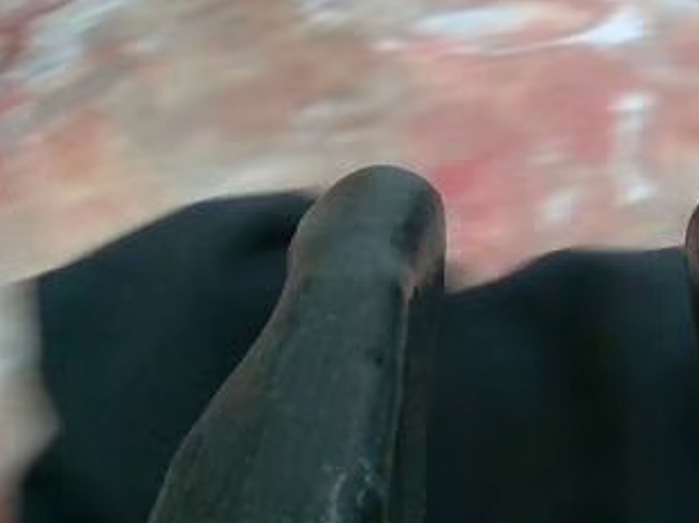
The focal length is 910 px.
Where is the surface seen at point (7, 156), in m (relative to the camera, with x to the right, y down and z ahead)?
(-0.133, -0.042, 0.381)

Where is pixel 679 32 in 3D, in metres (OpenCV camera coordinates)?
(0.129, -0.090, 0.338)

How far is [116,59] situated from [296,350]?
407mm

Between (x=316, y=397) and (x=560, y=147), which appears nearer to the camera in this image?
(x=316, y=397)

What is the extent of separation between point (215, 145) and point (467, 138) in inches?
3.82

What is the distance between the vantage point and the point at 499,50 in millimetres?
359

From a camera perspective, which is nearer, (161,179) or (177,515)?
(177,515)

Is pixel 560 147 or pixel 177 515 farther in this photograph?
pixel 560 147

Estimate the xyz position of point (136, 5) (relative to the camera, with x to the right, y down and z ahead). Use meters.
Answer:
(-0.114, -0.138, 0.505)

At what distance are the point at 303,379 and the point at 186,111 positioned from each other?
0.327 metres

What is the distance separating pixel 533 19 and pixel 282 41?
115 millimetres

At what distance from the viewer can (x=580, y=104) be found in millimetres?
307

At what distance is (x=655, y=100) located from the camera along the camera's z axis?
29.9cm

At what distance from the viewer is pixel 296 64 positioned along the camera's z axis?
0.392 metres

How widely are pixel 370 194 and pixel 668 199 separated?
0.181 m

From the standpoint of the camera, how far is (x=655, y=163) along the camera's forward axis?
0.267m

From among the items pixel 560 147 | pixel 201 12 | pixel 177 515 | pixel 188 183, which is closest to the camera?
pixel 177 515

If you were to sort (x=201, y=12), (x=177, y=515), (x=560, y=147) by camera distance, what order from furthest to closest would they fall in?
1. (x=201, y=12)
2. (x=560, y=147)
3. (x=177, y=515)

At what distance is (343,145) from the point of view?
1.055ft

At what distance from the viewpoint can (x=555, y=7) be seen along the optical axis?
38.3 centimetres

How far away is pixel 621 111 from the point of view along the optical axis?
298 mm

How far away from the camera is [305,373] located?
0.064 meters
